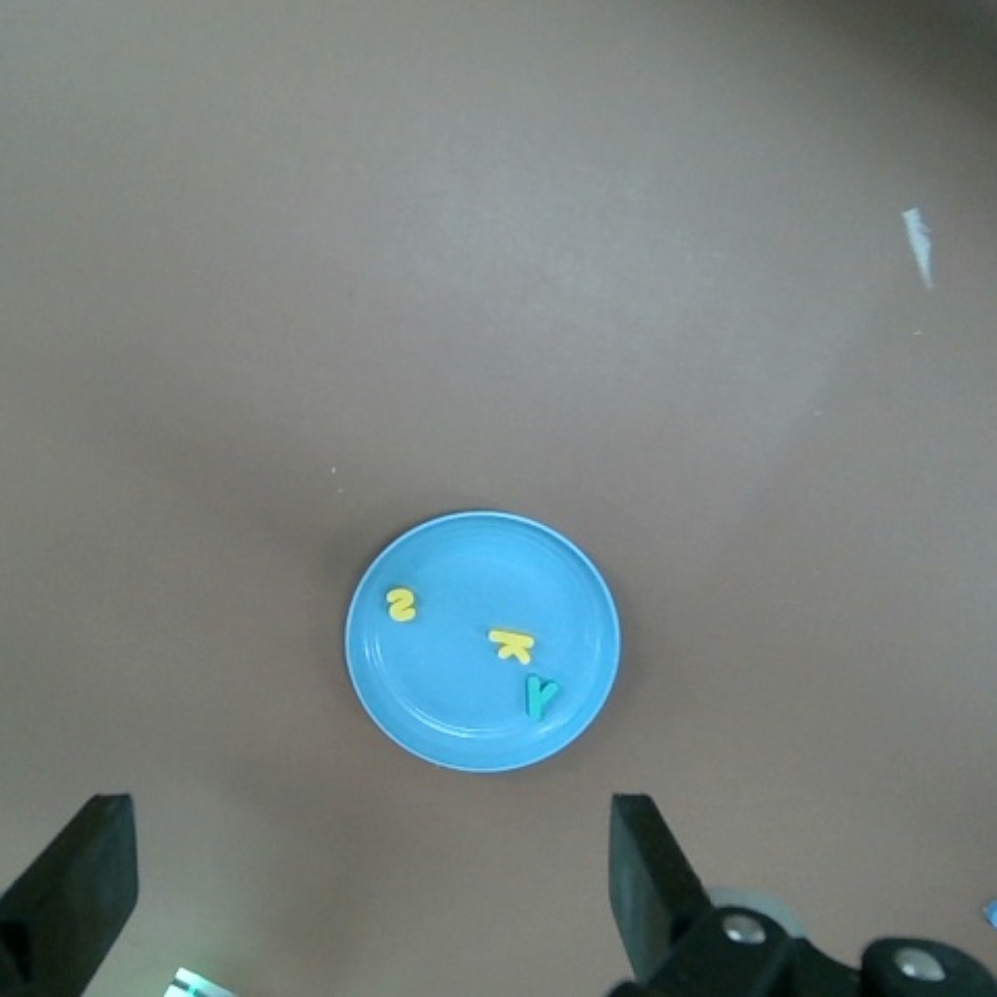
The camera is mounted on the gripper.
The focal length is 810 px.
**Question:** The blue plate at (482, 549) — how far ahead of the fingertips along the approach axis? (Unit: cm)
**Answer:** 42.6

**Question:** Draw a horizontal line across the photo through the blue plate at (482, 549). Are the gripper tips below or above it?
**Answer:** below

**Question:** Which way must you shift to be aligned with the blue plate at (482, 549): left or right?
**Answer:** right

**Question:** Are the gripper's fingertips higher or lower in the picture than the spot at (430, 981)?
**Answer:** higher

